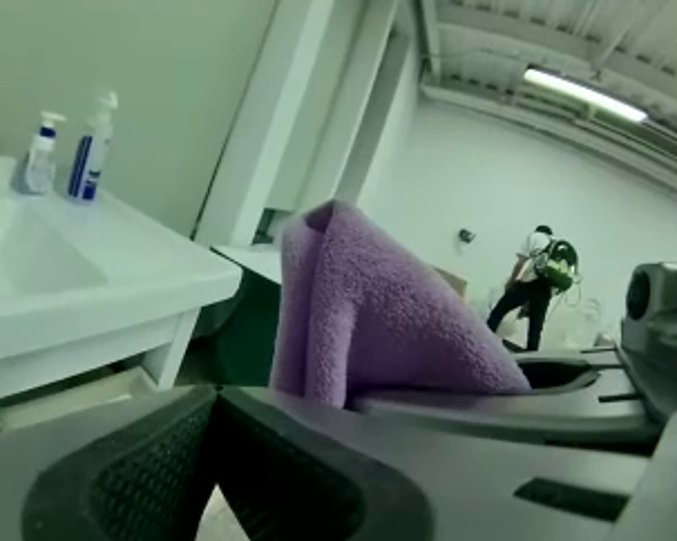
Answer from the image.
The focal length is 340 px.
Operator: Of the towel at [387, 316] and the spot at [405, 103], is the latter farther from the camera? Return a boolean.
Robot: True
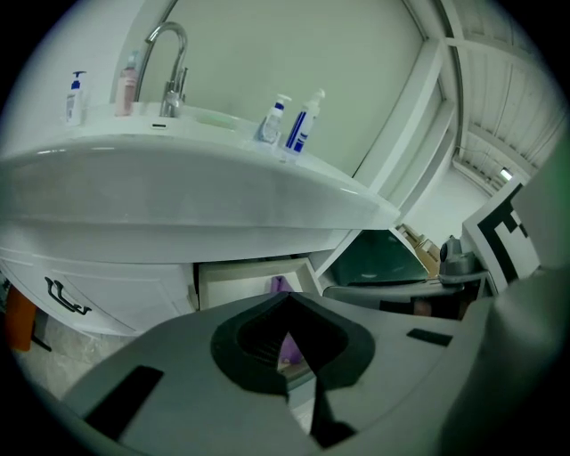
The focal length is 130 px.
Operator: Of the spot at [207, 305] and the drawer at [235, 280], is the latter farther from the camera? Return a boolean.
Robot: True
